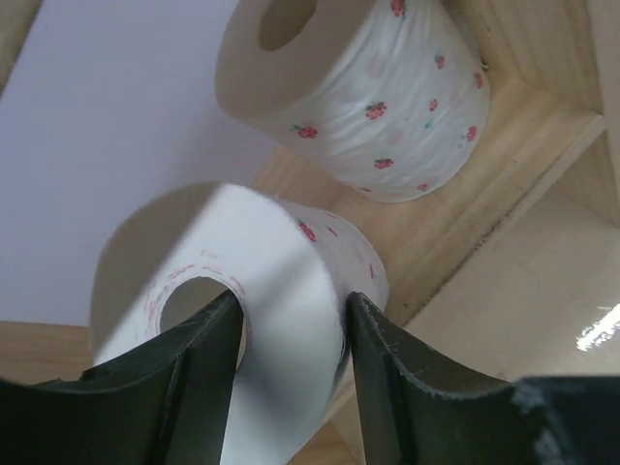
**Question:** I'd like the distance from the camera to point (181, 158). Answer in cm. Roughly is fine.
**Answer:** 37 centimetres.

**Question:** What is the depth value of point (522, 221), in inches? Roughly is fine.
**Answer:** 15 inches.

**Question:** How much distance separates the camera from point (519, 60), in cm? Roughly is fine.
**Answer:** 18 centimetres.

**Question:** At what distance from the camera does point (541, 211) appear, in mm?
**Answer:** 381 millimetres.

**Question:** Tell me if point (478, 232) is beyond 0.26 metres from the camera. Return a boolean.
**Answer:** False

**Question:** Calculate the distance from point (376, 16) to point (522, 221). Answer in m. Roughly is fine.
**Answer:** 0.32 metres.

